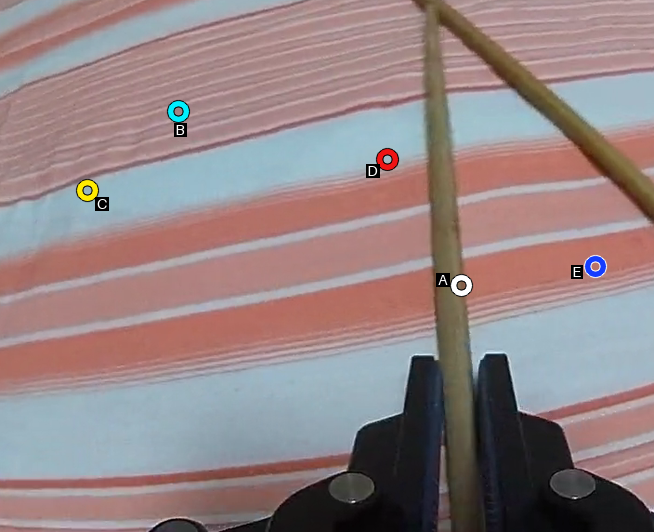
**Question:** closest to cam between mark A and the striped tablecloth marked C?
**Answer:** Mark A.

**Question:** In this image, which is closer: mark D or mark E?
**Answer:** Mark E.

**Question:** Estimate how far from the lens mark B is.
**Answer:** 0.204 m.

